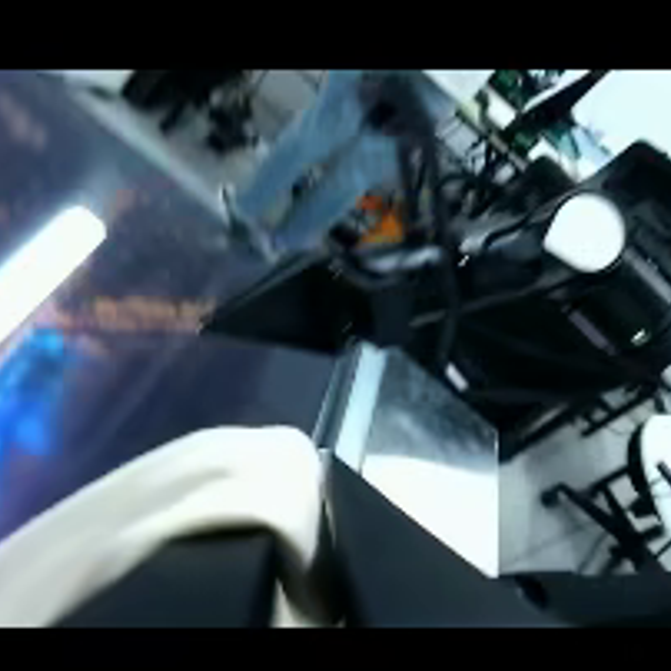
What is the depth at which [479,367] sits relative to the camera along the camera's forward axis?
5.669 feet

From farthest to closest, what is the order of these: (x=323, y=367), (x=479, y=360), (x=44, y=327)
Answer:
(x=479, y=360) → (x=323, y=367) → (x=44, y=327)

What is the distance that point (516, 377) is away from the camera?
1.709m

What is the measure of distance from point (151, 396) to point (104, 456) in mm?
102

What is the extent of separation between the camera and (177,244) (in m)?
0.977

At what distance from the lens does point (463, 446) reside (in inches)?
45.47

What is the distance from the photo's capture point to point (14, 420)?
645 millimetres

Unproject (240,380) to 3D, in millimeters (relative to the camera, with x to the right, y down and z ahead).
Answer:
(-106, 50, 894)

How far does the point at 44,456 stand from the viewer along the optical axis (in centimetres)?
64.2

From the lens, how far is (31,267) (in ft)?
2.534

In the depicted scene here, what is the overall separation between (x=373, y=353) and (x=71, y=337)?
49.1 cm

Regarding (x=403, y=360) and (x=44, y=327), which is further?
(x=403, y=360)

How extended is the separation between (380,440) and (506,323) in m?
0.718

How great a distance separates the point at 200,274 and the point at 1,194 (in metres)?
0.250

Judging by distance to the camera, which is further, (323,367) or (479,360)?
(479,360)

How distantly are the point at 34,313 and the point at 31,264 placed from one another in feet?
0.222

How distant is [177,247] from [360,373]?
296mm

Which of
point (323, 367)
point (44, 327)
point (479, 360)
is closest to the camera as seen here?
point (44, 327)

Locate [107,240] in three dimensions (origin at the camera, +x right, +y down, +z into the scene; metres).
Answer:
(-0.253, -0.106, 0.884)

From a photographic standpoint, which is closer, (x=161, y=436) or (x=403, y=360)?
(x=161, y=436)

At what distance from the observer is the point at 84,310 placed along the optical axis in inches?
30.98

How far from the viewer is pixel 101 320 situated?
0.794 m

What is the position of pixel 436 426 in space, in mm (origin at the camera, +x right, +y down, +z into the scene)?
(144, 130, 1138)
